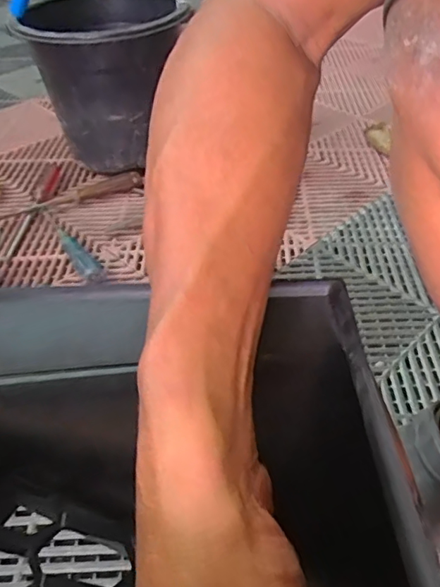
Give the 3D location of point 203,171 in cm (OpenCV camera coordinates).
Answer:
(-0.7, -5.4, 23.2)

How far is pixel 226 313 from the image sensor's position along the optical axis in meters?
0.220

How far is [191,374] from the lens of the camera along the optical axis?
0.665ft

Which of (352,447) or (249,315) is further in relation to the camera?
(352,447)

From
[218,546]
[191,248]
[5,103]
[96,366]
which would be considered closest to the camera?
[218,546]

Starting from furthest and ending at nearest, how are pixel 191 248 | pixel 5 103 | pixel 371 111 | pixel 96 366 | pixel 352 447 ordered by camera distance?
pixel 5 103, pixel 371 111, pixel 352 447, pixel 96 366, pixel 191 248

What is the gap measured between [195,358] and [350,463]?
0.143 meters

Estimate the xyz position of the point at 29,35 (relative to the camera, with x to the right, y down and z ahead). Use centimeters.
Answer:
(-27.4, -37.6, 78.3)

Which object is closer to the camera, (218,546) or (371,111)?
(218,546)

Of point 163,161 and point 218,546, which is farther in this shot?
point 163,161

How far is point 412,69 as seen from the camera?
15.8 cm

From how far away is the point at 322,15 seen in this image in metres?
0.246

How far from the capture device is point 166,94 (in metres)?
0.247

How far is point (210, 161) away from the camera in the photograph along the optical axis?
23.2 cm

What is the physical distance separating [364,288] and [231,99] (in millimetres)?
472

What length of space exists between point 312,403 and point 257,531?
0.119 m

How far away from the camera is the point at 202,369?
20.5 cm

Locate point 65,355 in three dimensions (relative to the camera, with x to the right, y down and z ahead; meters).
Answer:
(-0.076, 0.031, 0.269)

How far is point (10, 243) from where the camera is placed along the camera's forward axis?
0.797 metres

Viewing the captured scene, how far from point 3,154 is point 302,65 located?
901mm

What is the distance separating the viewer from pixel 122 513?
266 millimetres

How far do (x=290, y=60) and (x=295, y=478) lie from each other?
0.731ft

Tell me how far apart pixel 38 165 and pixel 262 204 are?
2.772 ft
